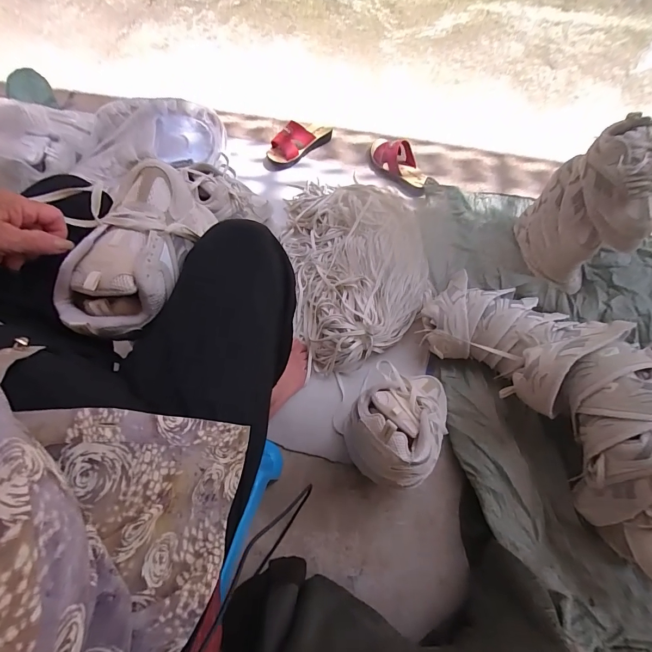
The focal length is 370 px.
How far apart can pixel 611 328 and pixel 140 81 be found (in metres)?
1.693

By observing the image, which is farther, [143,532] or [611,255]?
[611,255]

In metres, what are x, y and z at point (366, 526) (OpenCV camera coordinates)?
(0.073, 0.360, 0.664)

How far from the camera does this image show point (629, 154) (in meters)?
0.677

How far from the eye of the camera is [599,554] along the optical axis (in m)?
0.631

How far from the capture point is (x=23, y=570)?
13.5 cm

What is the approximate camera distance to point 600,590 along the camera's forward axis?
601 millimetres

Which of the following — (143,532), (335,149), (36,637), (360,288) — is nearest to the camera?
(36,637)

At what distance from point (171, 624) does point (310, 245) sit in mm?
787

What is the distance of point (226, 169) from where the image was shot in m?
0.748

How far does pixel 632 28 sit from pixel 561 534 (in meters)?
1.968

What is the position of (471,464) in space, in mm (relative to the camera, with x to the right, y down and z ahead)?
(262, 250, 668)

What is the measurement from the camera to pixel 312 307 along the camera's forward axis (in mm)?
816

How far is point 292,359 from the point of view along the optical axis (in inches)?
29.59

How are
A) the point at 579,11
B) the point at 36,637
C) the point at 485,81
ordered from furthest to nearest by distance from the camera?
the point at 579,11 > the point at 485,81 > the point at 36,637

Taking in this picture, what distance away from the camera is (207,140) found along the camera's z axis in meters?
0.902

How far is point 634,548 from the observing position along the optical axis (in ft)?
1.793

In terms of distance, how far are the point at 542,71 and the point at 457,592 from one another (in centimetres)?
159.4

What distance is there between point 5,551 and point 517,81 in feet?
5.548

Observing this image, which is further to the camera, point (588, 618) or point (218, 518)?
point (588, 618)

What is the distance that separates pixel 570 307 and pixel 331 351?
0.540 m

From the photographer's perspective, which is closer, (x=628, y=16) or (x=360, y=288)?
(x=360, y=288)

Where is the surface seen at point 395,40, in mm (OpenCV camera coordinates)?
(261, -1067, 1380)
